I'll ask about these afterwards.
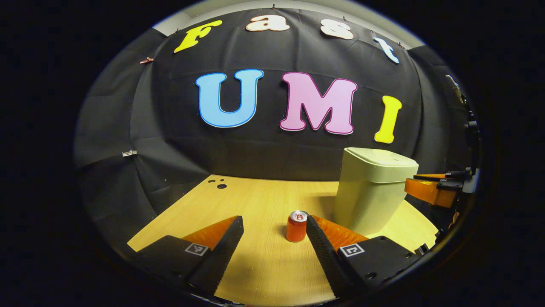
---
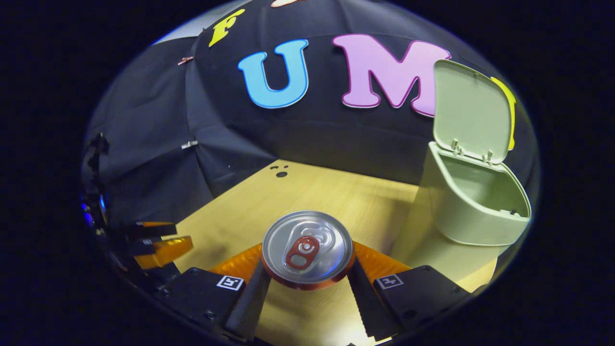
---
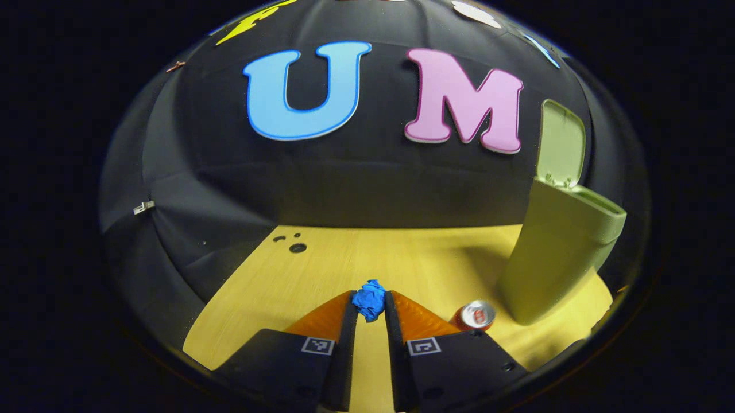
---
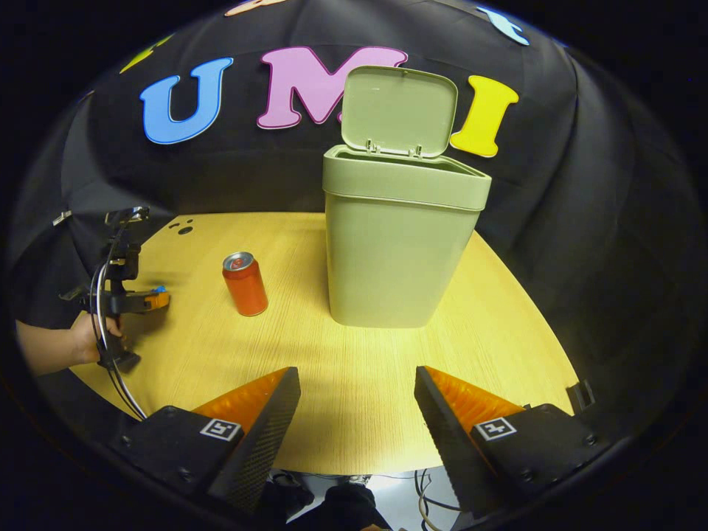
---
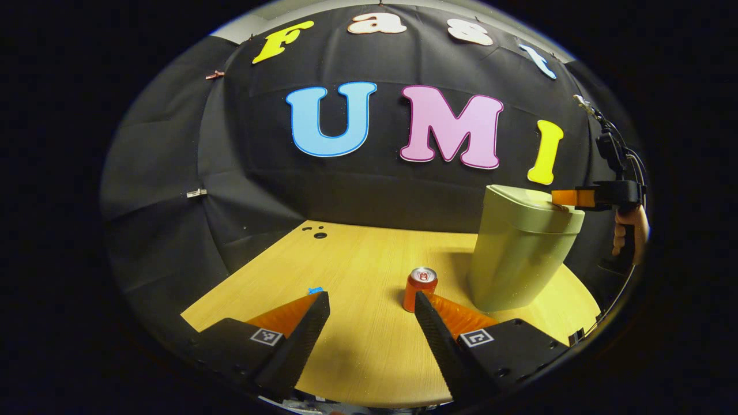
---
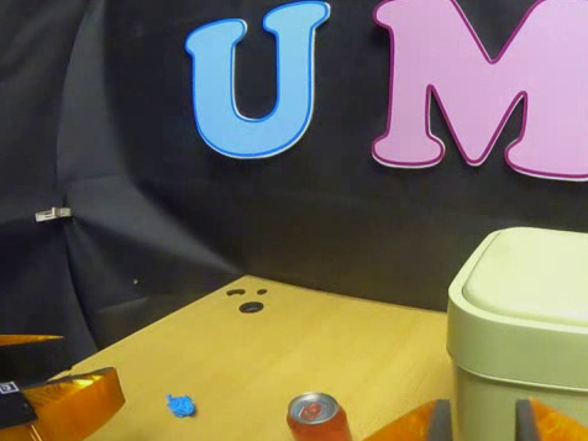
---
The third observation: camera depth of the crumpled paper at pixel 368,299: 0.122 meters.
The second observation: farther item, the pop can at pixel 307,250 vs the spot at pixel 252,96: The spot at pixel 252,96.
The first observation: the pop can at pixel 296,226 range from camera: 0.305 meters.
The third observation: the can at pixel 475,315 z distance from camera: 0.177 meters.
